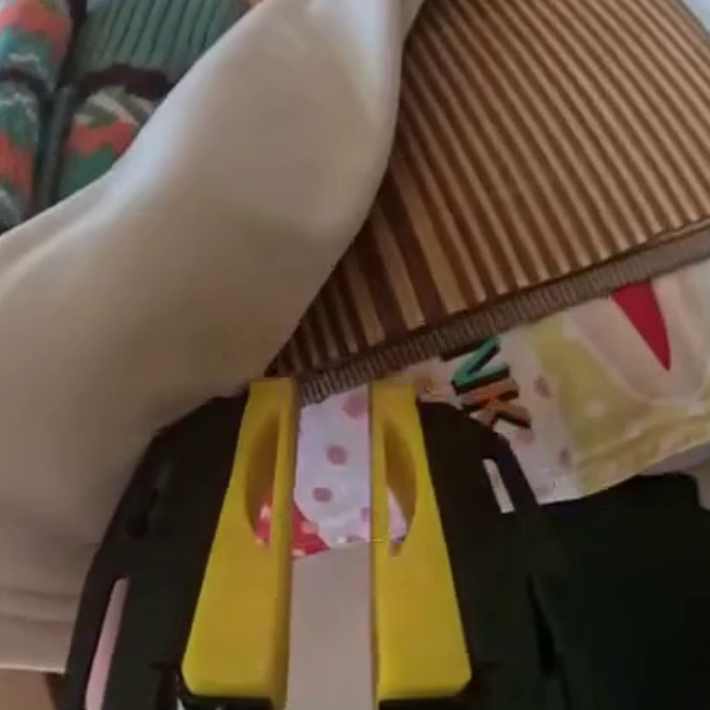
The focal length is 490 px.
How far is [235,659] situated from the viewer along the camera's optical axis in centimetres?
5.9

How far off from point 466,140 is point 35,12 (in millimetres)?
251

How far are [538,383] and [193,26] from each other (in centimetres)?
27.5

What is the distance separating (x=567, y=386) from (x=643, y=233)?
0.077m

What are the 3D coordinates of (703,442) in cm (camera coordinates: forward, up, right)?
(20.6, -4.0, 17.7)

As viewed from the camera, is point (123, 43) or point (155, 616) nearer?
point (155, 616)

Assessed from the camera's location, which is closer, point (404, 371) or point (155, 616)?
point (155, 616)

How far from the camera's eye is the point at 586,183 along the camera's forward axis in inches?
7.95

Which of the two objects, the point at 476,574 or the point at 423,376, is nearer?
the point at 476,574

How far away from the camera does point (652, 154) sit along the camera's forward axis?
0.196 metres

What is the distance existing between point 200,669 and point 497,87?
266mm

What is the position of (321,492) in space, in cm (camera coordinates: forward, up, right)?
(22.8, -6.6, -1.6)

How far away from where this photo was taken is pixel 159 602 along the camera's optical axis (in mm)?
67

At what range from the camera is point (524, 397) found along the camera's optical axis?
0.663ft

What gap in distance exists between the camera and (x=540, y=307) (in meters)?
0.200

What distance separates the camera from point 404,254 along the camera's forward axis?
0.222 meters

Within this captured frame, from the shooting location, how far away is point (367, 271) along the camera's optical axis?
0.740ft

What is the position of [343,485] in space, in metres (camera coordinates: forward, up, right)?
(0.224, -0.061, -0.005)

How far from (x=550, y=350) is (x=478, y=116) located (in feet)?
0.401

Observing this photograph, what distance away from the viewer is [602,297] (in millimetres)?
194

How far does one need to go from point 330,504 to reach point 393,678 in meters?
0.174
